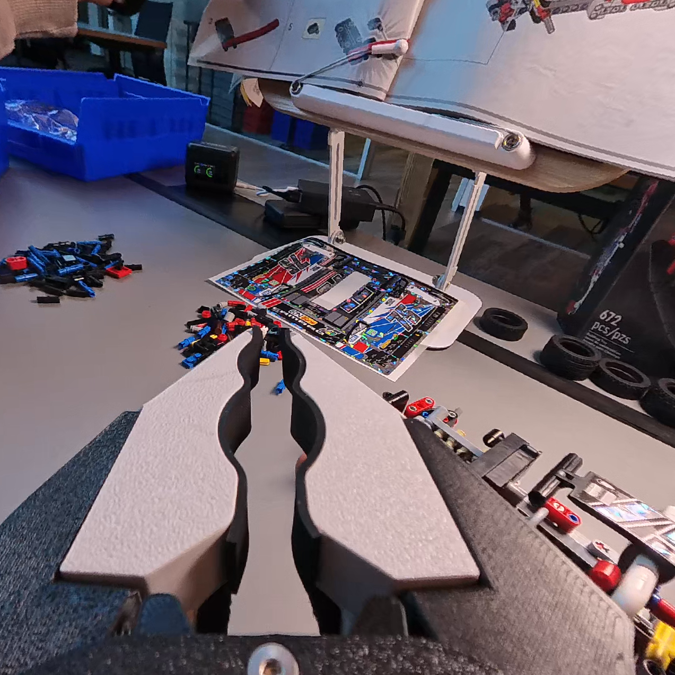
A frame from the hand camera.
Relative to the camera, the surface at column 644, row 378 sits at a depth of 16.4in.
From where the picture was taken, the surface at column 395, row 143 is about 15.2in away.
In this image, the depth of the surface at column 226, row 11 is roughly 17.5in.
Out of the surface at column 69, row 284 and the surface at column 242, row 245, the one further from the camera is the surface at column 242, row 245.
The camera sees the surface at column 474, row 74 at a depth of 13.3in.
The surface at column 83, row 233 has a depth from the camera of 17.1in.
Measured point to point, the surface at column 474, row 74 and the surface at column 83, row 233 are 15.3in apart.
Measured point to point, the surface at column 395, row 143 and the surface at column 69, row 284 are 11.8in apart.
